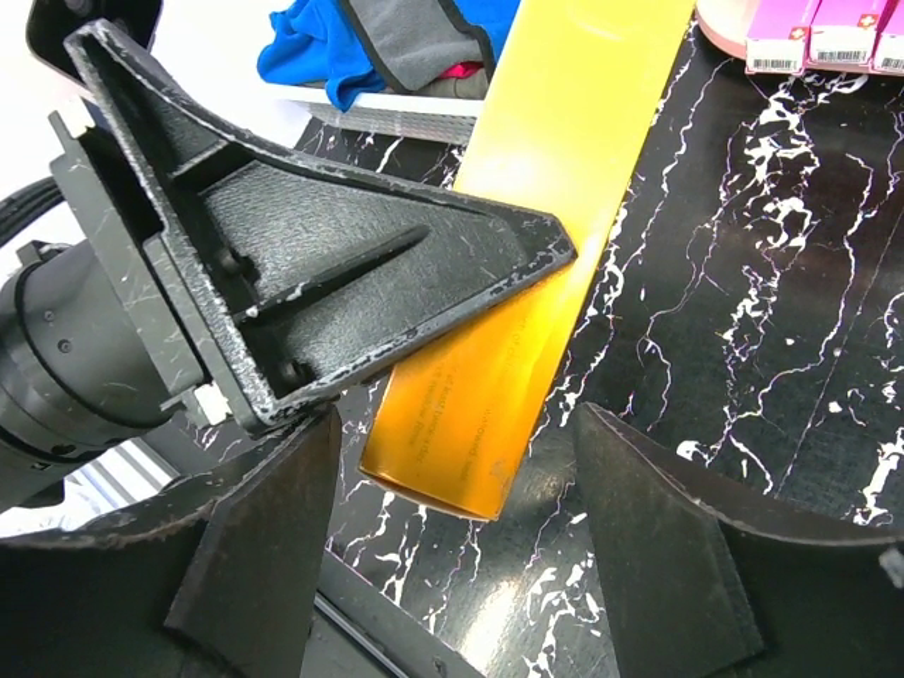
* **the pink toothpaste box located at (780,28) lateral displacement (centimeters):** 22.4 to the right
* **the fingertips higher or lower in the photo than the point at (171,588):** higher
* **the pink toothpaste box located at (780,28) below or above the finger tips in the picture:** above
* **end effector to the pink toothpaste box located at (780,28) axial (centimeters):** 32.4
